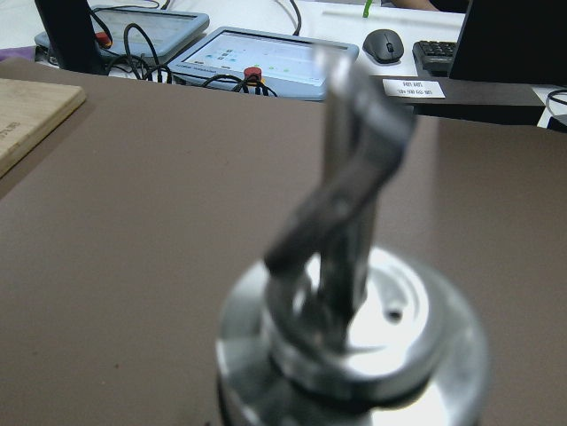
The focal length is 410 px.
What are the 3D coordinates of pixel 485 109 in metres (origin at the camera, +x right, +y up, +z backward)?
(0.268, 0.137, -0.548)

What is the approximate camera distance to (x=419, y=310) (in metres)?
0.215

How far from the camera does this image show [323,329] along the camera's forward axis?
7.44 inches

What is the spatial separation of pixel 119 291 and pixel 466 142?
0.353m

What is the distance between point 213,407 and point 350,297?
106 millimetres

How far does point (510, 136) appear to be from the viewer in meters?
0.428

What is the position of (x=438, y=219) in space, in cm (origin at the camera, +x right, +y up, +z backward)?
(12.7, -0.7, -34.0)

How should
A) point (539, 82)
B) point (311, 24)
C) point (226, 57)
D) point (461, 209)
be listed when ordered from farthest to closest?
point (311, 24) → point (226, 57) → point (539, 82) → point (461, 209)

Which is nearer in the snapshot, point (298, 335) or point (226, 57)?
point (298, 335)

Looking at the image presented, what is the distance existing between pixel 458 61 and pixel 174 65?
47.7 cm

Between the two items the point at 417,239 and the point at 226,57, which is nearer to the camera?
the point at 417,239

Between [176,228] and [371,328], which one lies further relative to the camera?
[176,228]

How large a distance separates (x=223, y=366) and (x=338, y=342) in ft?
0.197

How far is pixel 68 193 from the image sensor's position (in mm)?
363

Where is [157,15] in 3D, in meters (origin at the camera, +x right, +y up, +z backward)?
(-0.277, 0.426, -0.890)

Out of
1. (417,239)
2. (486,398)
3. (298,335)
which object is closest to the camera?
(298,335)

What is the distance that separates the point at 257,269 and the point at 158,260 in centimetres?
8.0

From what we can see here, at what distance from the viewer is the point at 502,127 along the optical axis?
43.9cm

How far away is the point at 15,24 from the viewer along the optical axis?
926 millimetres

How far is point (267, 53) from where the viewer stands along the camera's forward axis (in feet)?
2.474

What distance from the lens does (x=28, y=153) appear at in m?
0.406

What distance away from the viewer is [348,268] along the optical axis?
7.66 inches

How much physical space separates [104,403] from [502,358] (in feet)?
0.784
